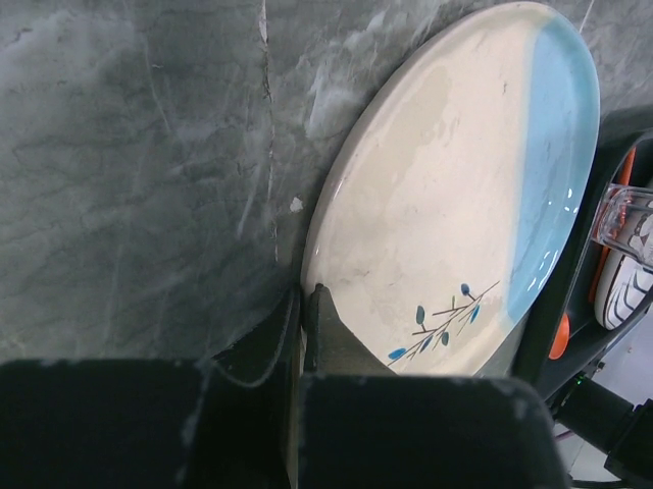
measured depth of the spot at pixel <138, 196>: 106 millimeters
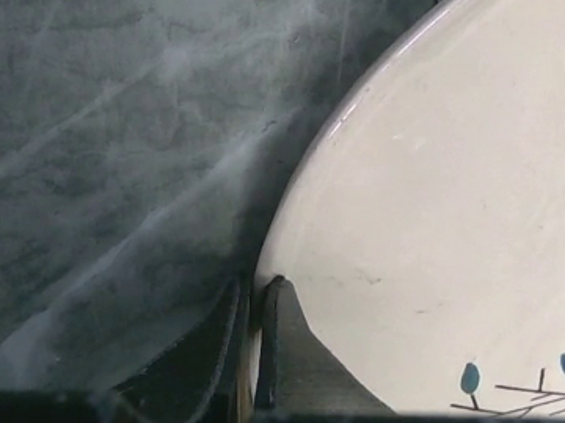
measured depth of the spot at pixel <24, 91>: 108 millimeters
